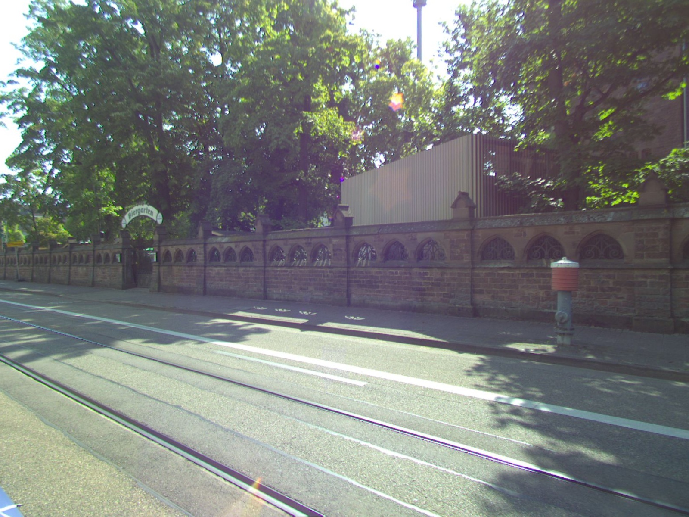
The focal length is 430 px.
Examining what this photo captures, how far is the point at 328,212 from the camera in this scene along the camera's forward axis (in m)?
42.3

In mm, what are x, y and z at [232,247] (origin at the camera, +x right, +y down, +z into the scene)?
(-4097, -391, 15409)

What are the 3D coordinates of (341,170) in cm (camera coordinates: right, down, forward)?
(-24, -628, 3180)

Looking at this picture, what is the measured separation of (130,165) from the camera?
21692 millimetres

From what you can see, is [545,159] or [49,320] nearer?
[49,320]

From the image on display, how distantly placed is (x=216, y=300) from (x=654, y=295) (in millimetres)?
12291

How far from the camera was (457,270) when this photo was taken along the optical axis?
401 inches

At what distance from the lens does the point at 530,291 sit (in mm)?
9343

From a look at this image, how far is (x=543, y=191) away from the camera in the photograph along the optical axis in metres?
12.2

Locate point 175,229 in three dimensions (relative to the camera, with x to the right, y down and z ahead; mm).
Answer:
(-8106, -1346, 20011)

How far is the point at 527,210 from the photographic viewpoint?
11334 millimetres

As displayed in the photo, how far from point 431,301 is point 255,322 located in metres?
4.38

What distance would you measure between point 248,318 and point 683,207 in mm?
9167

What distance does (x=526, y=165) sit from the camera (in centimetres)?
1251

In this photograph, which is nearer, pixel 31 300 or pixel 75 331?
pixel 75 331

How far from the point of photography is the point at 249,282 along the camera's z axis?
1478cm

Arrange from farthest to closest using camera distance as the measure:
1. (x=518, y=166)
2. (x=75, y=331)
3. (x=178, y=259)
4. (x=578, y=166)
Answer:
1. (x=178, y=259)
2. (x=518, y=166)
3. (x=578, y=166)
4. (x=75, y=331)

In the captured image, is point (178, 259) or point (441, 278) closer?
point (441, 278)

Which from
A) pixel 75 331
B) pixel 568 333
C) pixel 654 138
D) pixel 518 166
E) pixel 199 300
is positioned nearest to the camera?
pixel 568 333

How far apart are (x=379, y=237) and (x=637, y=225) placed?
5489 mm

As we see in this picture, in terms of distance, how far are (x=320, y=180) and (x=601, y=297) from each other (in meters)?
14.1

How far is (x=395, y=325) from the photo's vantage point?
30.4ft

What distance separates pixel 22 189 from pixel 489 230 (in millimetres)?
38577
